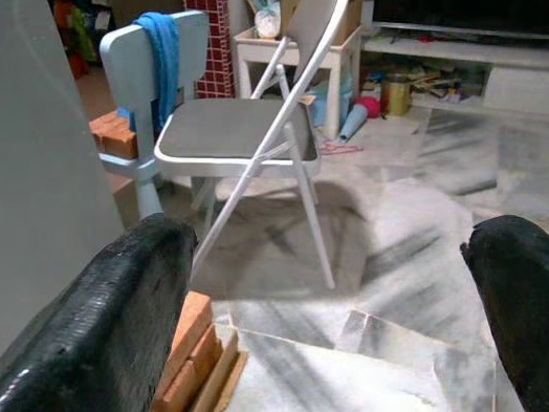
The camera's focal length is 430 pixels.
[request] Estimate the real-world distance between the spot at pixel (200, 400) and the spot at pixel (86, 276). Report lengths in millimetres. Tell me briefly.
[reply] I'd say 873 mm.
[request] Please tell me the depth of the spot at pixel (155, 168) as seen from the camera. Report lengths in millimetres. Tell me briefly.
[reply] Its depth is about 1145 mm.
[request] I need the actual distance from the spot at pixel (312, 157) to the spot at pixel (172, 52), not the on-screen one. Report lengths in millimetres. Tell me briefly.
[reply] I'd say 444 mm.
[request] The spot at pixel (155, 168) and the spot at pixel (498, 280): distance, in millimetres? Tell me briefly.
[reply] Estimated: 1126 mm.
[request] How far into the scene is the spot at pixel (498, 280), counting from the camera, in millimetres? Tell me briefly.
[reply] The depth is 86 mm.
[request] Of the spot at pixel (86, 276) and the spot at pixel (457, 231), is the latter farther from the camera?
[reply] yes
[request] Which of the spot at pixel (200, 400) and the spot at pixel (172, 52) is at the front, depth-wise? Tell me briefly.
[reply] The spot at pixel (200, 400) is closer to the camera.
